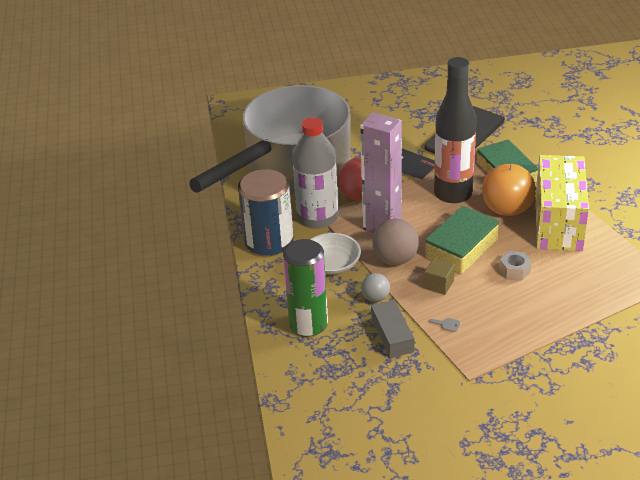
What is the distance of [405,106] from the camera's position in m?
1.923

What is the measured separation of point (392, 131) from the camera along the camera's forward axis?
153.0cm

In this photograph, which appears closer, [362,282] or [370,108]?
[362,282]

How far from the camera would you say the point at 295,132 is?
1.865m

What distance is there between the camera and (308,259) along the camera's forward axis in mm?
1414

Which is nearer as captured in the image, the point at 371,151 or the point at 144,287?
the point at 371,151

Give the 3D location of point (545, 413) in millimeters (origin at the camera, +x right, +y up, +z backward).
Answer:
(280, -215, -1373)

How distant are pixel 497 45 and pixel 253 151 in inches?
92.94

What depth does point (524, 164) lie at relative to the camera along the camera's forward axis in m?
1.725

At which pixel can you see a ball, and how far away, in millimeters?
(375, 287), 1517 millimeters

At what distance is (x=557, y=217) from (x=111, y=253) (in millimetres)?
1761

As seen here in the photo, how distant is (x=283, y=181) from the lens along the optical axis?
1586mm

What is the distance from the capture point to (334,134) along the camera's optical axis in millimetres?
1699

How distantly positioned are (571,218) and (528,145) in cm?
27.9

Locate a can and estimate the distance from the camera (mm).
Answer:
(306, 287), 1435 mm

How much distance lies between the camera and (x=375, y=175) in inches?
62.39

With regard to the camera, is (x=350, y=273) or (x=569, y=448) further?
(x=350, y=273)

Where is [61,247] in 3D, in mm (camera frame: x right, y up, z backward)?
(-725, -21, -3103)

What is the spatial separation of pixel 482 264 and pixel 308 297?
0.290 m
